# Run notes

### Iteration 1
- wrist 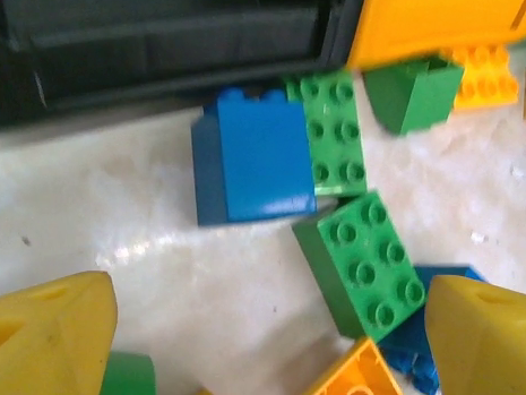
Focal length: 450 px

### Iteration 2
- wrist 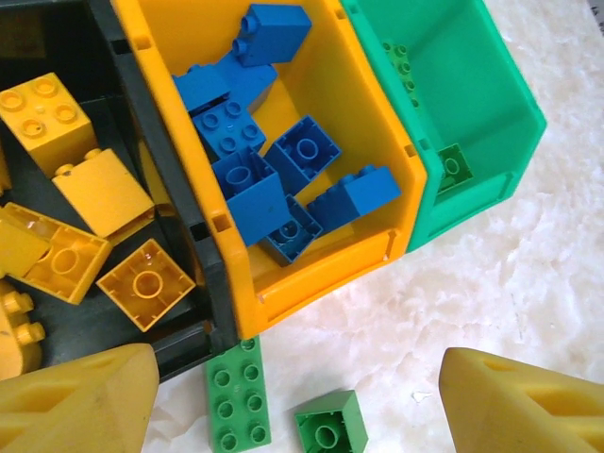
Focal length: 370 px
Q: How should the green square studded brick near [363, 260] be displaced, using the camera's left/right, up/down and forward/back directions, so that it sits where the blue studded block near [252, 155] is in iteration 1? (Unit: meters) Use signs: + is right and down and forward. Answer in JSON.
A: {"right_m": -0.039, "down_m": -0.039, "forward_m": -0.017}
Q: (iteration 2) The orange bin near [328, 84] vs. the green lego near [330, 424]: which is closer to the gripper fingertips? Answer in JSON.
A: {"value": "green lego"}
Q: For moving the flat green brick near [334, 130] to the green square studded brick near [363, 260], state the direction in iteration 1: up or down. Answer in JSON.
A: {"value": "down"}
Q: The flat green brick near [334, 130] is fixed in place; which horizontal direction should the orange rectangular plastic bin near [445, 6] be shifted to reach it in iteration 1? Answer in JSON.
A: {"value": "left"}
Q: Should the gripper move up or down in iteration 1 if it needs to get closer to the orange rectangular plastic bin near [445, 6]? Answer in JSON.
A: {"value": "up"}
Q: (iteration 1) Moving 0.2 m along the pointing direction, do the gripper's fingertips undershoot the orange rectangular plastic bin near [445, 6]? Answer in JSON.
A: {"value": false}
